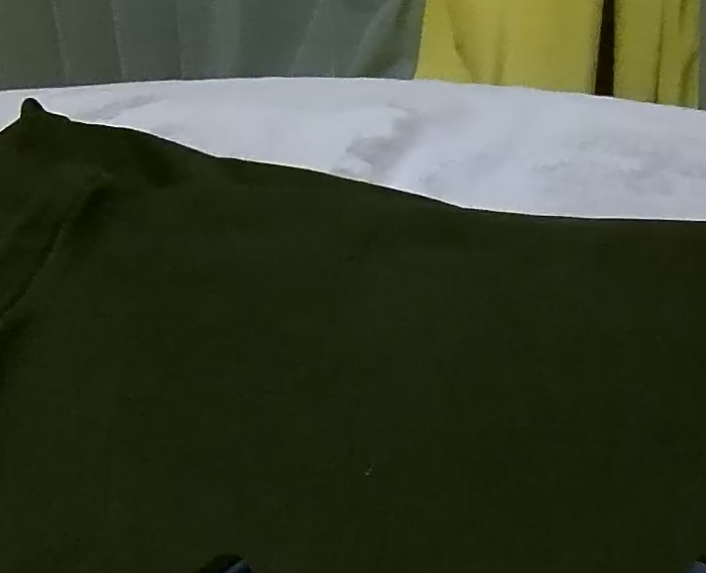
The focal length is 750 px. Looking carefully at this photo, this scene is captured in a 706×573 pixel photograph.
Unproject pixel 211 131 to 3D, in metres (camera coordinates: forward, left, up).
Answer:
(0.351, 0.068, 0.074)

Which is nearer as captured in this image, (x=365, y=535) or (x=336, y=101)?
(x=365, y=535)

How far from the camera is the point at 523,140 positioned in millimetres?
319

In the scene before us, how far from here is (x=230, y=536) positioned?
14.8cm

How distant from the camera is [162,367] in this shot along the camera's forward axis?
0.654 feet

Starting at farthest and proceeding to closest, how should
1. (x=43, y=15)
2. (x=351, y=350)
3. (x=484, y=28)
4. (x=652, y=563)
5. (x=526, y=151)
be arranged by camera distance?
(x=43, y=15), (x=484, y=28), (x=526, y=151), (x=351, y=350), (x=652, y=563)

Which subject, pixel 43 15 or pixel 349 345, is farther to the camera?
pixel 43 15

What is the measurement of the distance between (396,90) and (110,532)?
28.9 centimetres

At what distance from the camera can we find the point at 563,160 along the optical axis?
0.983 feet

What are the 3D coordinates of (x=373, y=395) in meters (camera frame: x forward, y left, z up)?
(0.185, -0.005, -0.027)

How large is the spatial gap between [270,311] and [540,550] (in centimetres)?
10.5

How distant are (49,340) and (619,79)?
0.89 meters

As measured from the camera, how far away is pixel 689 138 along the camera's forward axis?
12.55 inches

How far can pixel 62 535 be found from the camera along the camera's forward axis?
0.14 meters

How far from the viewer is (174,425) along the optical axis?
0.18 m

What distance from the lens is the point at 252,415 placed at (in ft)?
0.60

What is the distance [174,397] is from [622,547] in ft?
0.38

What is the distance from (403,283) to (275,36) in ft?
3.13

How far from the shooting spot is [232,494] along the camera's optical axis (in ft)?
0.52

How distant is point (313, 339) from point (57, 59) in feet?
4.16

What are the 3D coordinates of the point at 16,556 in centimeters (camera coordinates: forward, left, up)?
(14.1, 7.3, -5.3)

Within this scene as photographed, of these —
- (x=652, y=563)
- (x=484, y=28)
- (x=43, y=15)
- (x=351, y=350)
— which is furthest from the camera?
(x=43, y=15)

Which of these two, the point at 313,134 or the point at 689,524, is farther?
the point at 313,134
